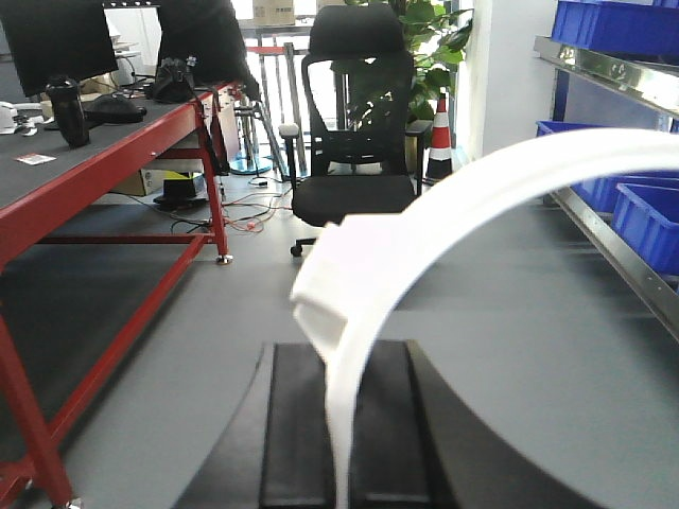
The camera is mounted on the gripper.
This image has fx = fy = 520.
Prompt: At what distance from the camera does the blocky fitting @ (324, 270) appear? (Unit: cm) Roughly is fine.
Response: 9 cm

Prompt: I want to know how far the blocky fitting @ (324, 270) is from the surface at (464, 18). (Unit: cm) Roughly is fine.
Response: 341 cm

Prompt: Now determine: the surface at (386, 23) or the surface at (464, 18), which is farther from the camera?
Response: the surface at (464, 18)

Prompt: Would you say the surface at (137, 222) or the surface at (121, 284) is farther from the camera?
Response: the surface at (137, 222)

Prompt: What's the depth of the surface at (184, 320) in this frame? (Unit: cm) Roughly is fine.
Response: 208 cm

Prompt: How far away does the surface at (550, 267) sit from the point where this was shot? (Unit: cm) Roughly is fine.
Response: 224 cm

